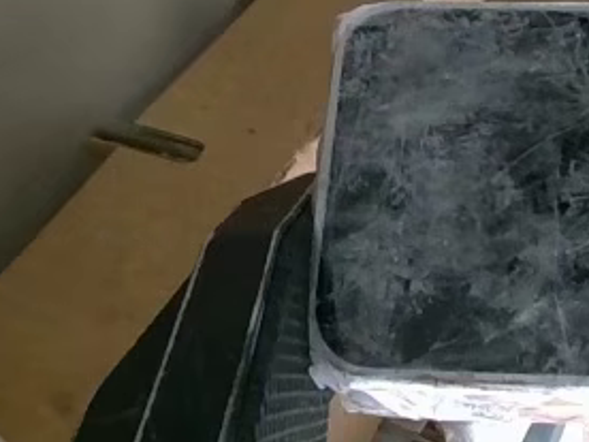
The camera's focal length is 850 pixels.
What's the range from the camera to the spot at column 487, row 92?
8.6 cm from the camera.
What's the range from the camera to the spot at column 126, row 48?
14.5 cm from the camera.
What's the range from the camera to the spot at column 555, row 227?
7.9 cm from the camera.
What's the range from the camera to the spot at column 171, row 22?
15.1 cm from the camera.
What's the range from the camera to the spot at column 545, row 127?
8.3 cm from the camera.
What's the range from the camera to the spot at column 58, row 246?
12.7 cm from the camera.
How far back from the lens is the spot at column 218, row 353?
Somewhere near 6.9 cm.
